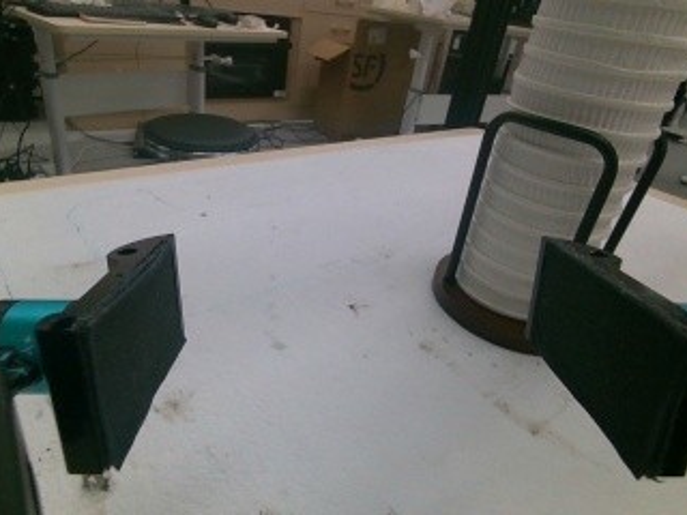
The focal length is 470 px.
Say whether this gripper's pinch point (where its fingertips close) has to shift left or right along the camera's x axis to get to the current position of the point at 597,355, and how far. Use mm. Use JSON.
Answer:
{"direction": "right", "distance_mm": 44}

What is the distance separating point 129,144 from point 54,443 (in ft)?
7.535

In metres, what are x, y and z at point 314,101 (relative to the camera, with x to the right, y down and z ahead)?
(-0.190, -1.004, 2.996)

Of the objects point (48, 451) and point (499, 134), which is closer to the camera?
point (48, 451)

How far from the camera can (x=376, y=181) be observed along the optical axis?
0.494 metres

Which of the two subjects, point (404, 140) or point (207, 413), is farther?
point (404, 140)

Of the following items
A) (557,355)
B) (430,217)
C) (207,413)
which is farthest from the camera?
(430,217)

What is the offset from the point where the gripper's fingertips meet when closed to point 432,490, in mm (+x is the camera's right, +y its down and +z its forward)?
(34, 89, 81)

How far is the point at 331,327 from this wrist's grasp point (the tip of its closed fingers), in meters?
0.165

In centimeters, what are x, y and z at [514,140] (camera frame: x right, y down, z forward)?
(9.2, -6.3, 25.8)

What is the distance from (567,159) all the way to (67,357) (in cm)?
24.3

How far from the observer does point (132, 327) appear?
0.076 meters

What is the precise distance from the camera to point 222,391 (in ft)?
0.722

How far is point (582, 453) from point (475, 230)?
0.132 meters

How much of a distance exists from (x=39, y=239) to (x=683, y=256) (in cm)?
53.7

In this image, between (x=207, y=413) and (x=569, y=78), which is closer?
(x=207, y=413)

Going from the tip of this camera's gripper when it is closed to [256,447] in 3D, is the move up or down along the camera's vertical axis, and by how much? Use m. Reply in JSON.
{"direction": "down", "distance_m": 0.074}

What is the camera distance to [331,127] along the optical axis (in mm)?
2789

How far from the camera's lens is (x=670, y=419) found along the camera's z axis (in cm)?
7.1

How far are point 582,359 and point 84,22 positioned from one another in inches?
59.14

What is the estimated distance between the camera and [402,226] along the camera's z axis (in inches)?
16.04

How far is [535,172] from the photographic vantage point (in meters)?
0.253

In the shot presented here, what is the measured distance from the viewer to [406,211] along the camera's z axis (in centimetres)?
43.6

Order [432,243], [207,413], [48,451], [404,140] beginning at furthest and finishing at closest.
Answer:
[404,140] > [432,243] > [207,413] > [48,451]

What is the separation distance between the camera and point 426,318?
11.70 inches

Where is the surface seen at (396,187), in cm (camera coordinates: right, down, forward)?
(5.4, -7.2, 48.6)

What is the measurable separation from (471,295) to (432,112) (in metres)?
2.272
